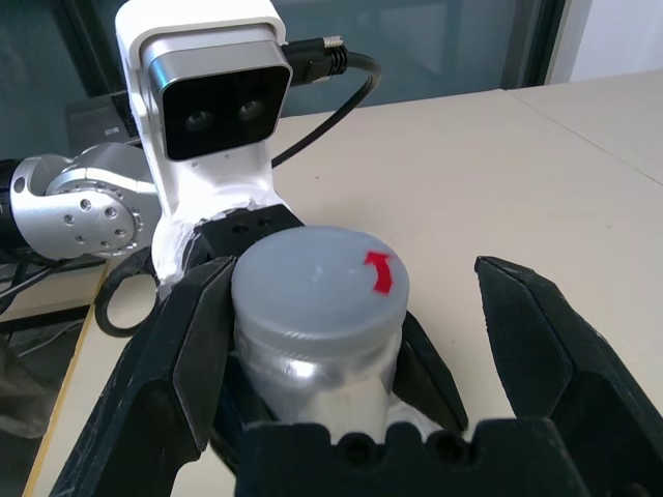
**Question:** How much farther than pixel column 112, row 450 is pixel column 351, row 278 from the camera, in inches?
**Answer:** 1.8 in

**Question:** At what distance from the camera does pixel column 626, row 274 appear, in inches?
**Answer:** 12.6 in

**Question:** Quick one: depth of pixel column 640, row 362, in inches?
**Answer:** 10.2 in

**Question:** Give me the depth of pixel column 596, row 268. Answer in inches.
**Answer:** 12.9 in

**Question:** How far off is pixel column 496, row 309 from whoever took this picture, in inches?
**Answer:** 4.3 in

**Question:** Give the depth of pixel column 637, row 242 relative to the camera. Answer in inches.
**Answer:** 13.8 in

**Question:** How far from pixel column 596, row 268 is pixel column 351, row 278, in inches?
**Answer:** 12.0 in

